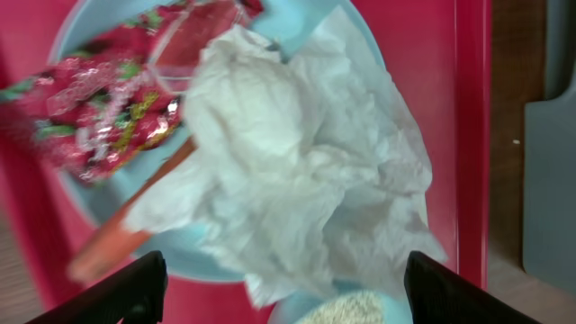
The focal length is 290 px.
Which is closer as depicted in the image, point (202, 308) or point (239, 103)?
point (239, 103)

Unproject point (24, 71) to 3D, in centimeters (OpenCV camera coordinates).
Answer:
(-13.4, -4.7, 14.7)

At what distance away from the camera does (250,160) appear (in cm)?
13.8

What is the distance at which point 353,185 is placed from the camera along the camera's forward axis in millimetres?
162

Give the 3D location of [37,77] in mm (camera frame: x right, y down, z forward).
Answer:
(-109, -37, 125)

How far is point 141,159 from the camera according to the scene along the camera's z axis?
167mm

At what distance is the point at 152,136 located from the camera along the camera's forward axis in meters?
0.159

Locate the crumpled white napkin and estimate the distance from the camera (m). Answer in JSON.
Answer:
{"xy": [297, 153], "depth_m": 0.141}

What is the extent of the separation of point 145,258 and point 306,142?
0.087 metres

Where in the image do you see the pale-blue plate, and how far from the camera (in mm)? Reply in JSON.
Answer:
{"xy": [184, 259], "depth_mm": 169}

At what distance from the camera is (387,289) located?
0.174 m

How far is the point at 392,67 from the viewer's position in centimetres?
19.6

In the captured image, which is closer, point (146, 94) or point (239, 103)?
point (239, 103)

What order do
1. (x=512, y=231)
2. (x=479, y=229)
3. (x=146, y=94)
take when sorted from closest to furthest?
(x=146, y=94)
(x=479, y=229)
(x=512, y=231)

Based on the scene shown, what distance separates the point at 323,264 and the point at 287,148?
7.2 cm

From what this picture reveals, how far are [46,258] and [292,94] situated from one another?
16.3 cm

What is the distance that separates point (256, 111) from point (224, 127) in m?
0.016

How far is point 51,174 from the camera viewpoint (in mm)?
160

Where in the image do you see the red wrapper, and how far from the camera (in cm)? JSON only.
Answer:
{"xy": [108, 90], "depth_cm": 14.2}

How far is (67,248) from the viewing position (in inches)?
6.66
